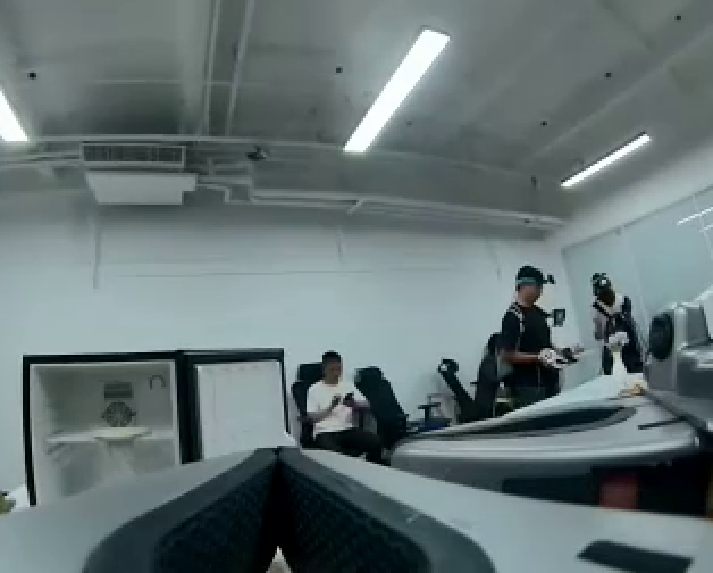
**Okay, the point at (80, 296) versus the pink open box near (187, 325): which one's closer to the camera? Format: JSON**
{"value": null}

